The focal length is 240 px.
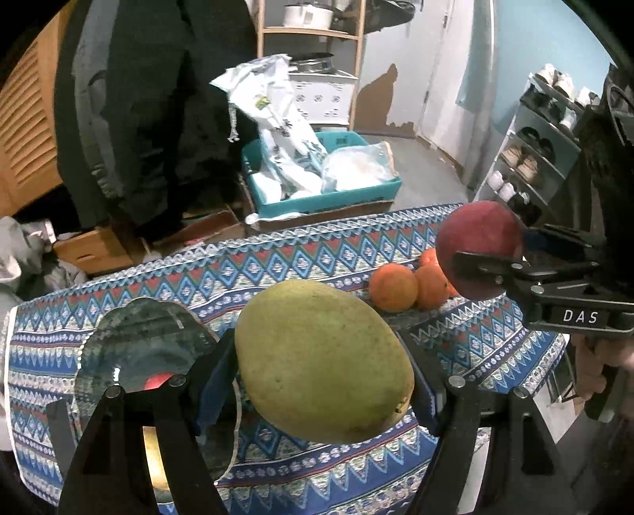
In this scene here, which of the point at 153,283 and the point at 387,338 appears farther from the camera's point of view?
the point at 153,283

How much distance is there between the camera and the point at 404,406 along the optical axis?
71 mm

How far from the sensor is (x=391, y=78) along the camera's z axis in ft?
3.919

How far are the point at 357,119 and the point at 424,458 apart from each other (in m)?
1.758

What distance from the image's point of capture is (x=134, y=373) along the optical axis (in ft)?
0.734

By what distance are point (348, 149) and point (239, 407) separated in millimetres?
522

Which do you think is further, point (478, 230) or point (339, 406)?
point (478, 230)

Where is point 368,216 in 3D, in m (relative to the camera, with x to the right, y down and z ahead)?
(0.094, -0.090, 0.417)

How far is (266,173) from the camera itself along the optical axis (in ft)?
1.740

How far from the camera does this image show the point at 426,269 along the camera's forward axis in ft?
1.033

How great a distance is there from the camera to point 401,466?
187 millimetres

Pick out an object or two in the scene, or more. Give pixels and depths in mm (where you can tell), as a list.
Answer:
- teal box (337, 196): 491 mm
- green mango (323, 361): 73 mm
- worktop (277, 262): 333 mm
- glass plate (139, 337)

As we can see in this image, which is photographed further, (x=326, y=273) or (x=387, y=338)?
(x=326, y=273)

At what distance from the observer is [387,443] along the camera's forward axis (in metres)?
0.211

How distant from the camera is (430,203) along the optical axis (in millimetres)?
1115

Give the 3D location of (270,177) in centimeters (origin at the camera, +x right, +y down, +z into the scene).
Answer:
(-10.2, -20.6, 52.8)

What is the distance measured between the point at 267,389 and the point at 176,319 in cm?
22.0

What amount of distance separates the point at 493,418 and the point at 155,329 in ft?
1.031
